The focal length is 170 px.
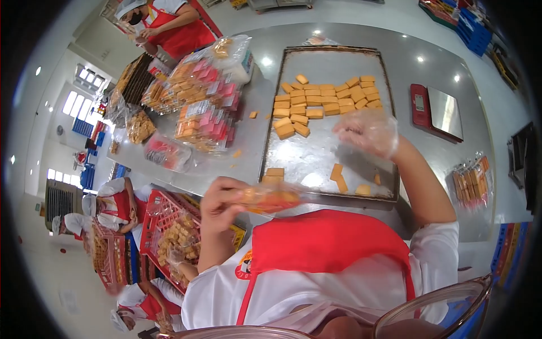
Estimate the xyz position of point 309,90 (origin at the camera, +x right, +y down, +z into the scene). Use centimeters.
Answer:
(9.0, -20.5, 40.3)

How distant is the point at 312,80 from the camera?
0.437 m

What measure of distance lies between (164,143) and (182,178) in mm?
177

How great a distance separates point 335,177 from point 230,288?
29.5 centimetres

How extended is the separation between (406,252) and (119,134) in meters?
1.612

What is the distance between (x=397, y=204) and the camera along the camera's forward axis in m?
0.332

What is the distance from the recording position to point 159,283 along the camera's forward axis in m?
0.978

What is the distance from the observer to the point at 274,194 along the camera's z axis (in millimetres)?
253

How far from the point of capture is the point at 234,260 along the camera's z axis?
263mm

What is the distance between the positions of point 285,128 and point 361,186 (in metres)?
0.219

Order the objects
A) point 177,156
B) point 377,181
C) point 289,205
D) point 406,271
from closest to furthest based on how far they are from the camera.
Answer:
point 406,271, point 289,205, point 377,181, point 177,156

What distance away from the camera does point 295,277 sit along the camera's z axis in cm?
19.3

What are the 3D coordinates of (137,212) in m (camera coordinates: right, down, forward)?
(-1.248, 0.378, 1.181)

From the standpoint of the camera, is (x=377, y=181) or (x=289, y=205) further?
(x=377, y=181)

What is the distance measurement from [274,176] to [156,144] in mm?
379

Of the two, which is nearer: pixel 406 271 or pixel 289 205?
pixel 406 271

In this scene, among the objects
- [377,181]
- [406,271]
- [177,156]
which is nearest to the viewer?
[406,271]

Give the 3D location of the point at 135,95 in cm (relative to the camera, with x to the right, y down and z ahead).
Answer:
(-80.6, -43.8, 68.9)

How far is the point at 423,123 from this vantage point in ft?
1.061

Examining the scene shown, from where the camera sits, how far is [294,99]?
1.343ft

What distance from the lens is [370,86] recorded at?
0.361 meters

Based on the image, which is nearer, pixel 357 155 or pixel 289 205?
pixel 289 205

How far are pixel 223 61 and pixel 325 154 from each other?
39.2 centimetres
